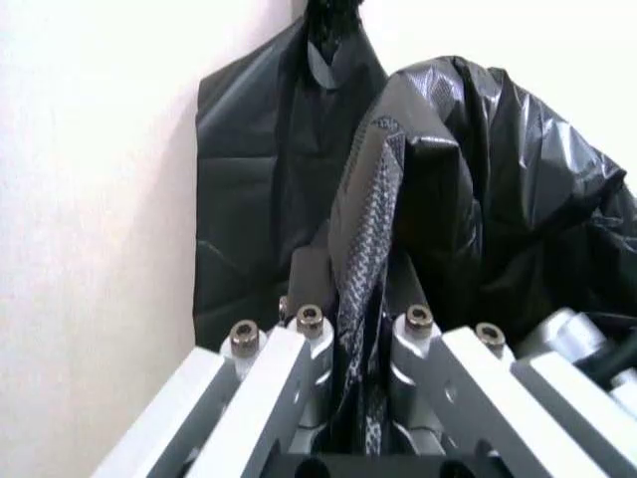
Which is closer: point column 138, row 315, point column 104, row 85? point column 104, row 85
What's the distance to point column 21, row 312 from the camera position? 31.3 cm
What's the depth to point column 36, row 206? 30.0 cm
